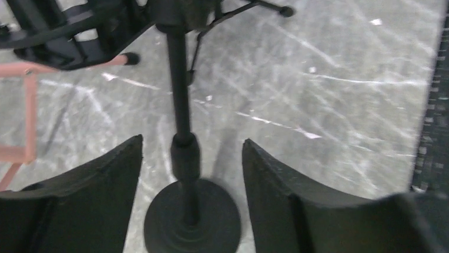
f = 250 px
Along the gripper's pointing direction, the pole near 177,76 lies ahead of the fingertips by 26 mm.
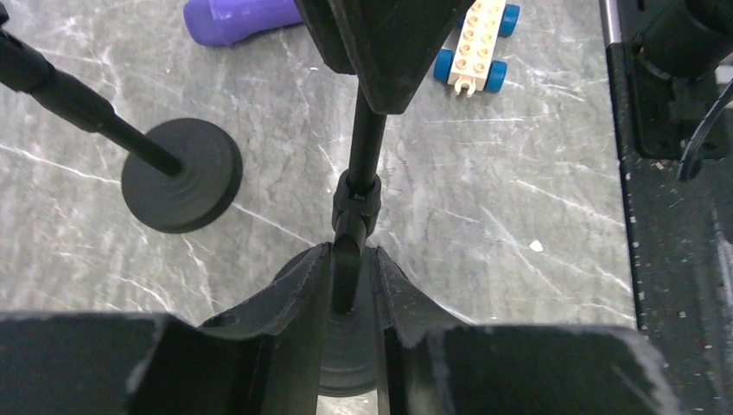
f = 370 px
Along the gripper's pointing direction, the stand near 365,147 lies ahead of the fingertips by 28 mm.
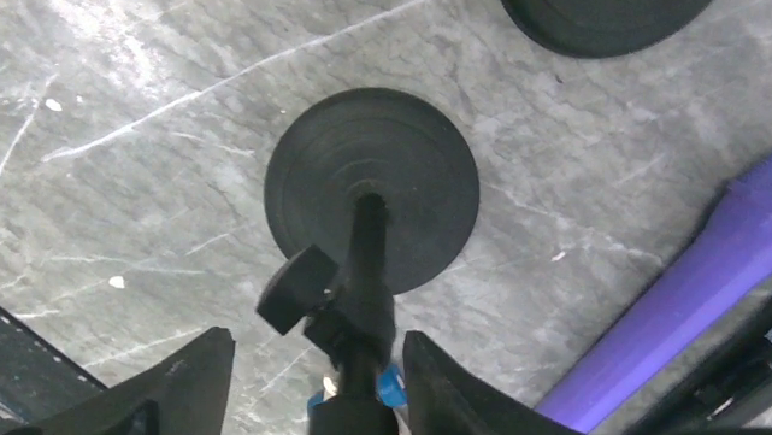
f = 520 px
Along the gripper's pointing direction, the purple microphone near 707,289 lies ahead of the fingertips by 86 mm.
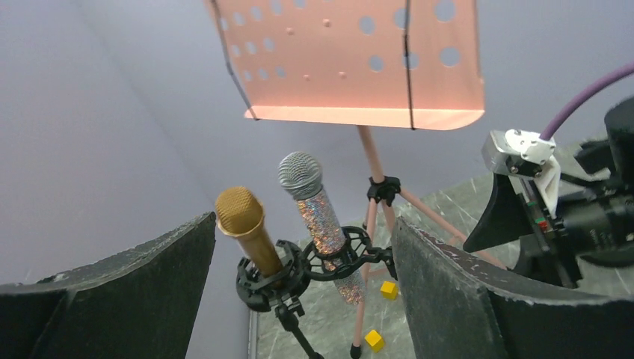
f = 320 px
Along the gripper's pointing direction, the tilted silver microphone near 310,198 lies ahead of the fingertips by 135 mm.
